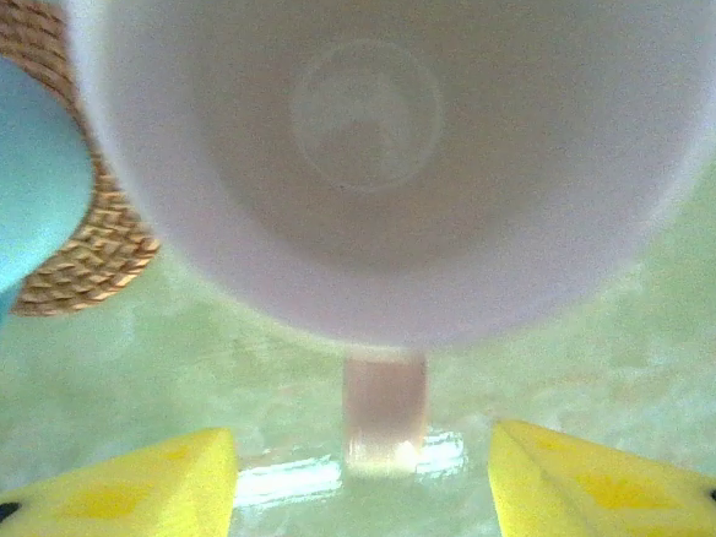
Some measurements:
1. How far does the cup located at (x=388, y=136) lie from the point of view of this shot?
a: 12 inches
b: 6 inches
b
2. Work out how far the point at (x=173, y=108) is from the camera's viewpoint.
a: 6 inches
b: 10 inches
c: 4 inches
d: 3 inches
d
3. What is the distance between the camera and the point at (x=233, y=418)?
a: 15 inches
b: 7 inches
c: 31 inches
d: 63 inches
b
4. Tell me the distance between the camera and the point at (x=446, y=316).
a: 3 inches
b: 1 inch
a
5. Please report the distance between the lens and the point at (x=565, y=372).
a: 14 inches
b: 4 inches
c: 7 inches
c
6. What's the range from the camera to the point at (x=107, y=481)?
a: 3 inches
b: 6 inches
a
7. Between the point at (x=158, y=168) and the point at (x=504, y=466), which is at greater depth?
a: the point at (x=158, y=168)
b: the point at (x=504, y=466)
b
